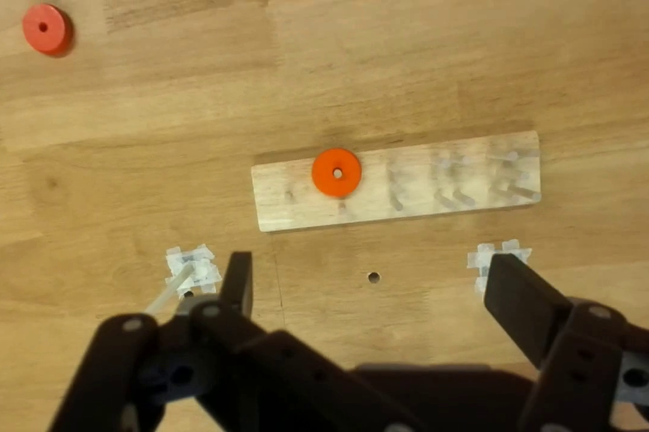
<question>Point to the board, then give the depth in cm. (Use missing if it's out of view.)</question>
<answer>[273, 206], 35.2 cm</answer>
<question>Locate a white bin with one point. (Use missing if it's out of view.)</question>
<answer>missing</answer>
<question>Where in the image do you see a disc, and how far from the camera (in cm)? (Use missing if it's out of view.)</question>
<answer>[348, 173], 33.4 cm</answer>
